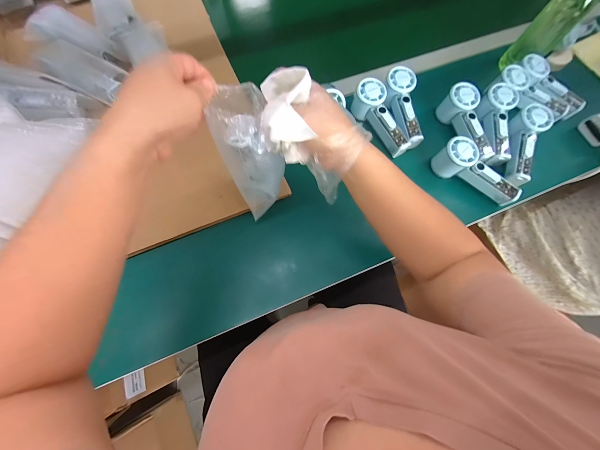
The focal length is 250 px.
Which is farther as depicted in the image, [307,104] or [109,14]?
[109,14]

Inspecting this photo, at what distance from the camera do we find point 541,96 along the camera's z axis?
497 millimetres

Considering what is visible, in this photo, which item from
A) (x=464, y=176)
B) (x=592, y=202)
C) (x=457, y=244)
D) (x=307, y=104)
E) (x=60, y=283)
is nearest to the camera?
(x=60, y=283)

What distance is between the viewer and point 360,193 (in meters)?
0.32

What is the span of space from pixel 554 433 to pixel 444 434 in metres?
0.06

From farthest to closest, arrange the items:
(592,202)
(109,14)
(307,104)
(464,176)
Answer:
1. (592,202)
2. (109,14)
3. (464,176)
4. (307,104)

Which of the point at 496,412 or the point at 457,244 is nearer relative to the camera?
the point at 496,412

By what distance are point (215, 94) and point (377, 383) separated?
0.32m

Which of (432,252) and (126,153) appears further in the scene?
(432,252)

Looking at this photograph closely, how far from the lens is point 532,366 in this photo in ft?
0.64

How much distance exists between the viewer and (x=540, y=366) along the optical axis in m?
0.19

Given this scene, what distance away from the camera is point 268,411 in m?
0.20

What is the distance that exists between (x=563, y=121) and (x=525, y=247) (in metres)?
0.35

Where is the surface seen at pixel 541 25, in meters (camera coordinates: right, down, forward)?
(0.455, -0.377, 0.477)

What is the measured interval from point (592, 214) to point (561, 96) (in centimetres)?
33.3

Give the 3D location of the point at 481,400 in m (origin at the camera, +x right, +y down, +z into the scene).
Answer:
(0.127, 0.122, 0.177)

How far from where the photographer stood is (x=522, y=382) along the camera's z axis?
0.19m

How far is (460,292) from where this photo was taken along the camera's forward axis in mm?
278

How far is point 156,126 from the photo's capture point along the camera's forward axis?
0.21 meters

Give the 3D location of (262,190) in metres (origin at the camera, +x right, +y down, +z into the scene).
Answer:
(-0.055, -0.051, 0.371)

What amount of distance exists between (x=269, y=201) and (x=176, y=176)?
15.0 centimetres

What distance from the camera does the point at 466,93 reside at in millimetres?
467

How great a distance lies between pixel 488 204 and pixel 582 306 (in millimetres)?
558
